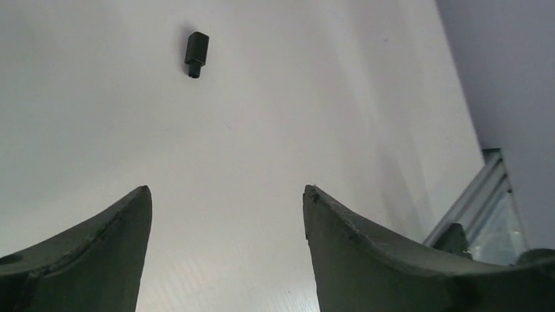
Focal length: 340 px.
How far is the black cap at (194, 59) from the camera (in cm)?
25.9
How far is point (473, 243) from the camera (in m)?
0.48
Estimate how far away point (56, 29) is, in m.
0.21
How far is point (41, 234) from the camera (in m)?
0.20
